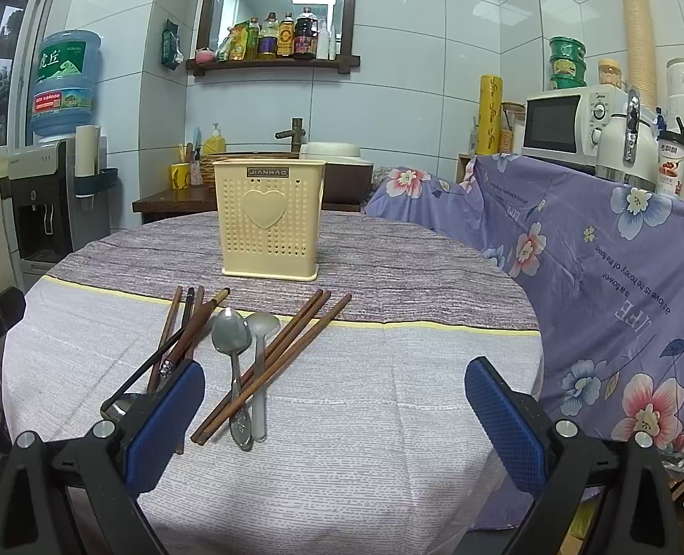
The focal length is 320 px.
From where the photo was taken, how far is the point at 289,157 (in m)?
1.017

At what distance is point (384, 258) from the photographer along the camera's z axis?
525 millimetres

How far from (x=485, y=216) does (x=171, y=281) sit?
3.413 ft

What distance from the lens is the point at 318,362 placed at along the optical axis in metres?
0.272

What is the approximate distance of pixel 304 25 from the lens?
1018mm

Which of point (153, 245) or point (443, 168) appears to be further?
point (443, 168)

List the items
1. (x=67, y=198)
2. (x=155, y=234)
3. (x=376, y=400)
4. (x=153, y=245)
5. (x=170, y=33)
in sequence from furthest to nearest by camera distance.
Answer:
(x=170, y=33) > (x=67, y=198) > (x=155, y=234) > (x=153, y=245) > (x=376, y=400)

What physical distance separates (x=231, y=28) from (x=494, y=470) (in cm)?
158.7

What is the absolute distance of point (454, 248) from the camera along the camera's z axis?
1.940 ft

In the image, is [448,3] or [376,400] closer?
[376,400]

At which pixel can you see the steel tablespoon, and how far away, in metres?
(232, 337), 0.274 metres

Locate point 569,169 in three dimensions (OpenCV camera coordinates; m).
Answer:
(0.596, -0.276, 0.657)

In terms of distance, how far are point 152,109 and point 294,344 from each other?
3.849 ft

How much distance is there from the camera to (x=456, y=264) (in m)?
0.507

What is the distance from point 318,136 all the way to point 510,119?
0.833 metres

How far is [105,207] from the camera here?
95.7 cm

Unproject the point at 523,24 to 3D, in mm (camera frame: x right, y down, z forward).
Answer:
(802, -1089, 908)

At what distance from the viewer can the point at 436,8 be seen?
1.068 meters

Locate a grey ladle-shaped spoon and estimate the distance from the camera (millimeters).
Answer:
(261, 329), 301 millimeters
